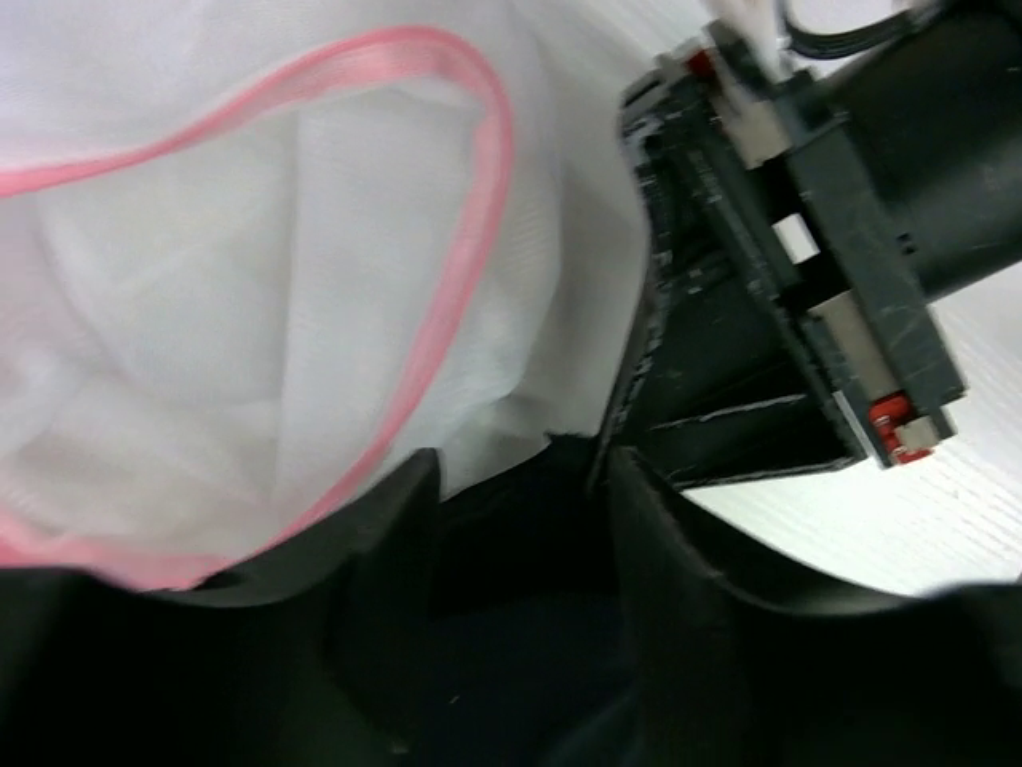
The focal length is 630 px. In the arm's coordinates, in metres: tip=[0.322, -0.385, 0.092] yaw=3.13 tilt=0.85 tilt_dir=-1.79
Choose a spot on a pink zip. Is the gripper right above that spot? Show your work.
Pink zip: at (392, 55)
Where the gripper would land: (478, 430)
Offset right in the picture ≈ -0.028 m
Offset up in the picture ≈ 0.122 m
Picture right, in the arm's axes = (cos(yaw), sin(yaw)) = (cos(3.13), sin(3.13)) = (-1.000, 0.012)
Picture up, in the arm's axes = (-sin(yaw), cos(yaw)) = (-0.012, -1.000)
Move = offset right × picture right + offset up × picture up = -0.028 × (-1.000, 0.012) + 0.122 × (-0.012, -1.000) = (0.027, -0.122) m
New position = tip + move = (0.322, -0.385) + (0.027, -0.122) = (0.349, -0.507) m
Length of the move = √(0.027² + (-0.122)²) = 0.125 m
Lined up (within 0.02 m)? 0.125 ≥ 0.02, so no
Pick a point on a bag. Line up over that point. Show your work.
Bag: at (281, 248)
Where the gripper would land: (478, 430)
Offset right in the picture ≈ -0.063 m
Offset up in the picture ≈ 0.060 m
Picture right, in the arm's axes = (cos(yaw), sin(yaw)) = (cos(3.13), sin(3.13)) = (-1.000, 0.012)
Picture up, in the arm's axes = (-sin(yaw), cos(yaw)) = (-0.012, -1.000)
Move = offset right × picture right + offset up × picture up = -0.063 × (-1.000, 0.012) + 0.060 × (-0.012, -1.000) = (0.062, -0.061) m
New position = tip + move = (0.322, -0.385) + (0.062, -0.061) = (0.384, -0.446) m
Length of the move = √(0.062² + (-0.061)²) = 0.087 m
Lined up to begin with (within 0.02 m)? 0.087 ≥ 0.02, so no
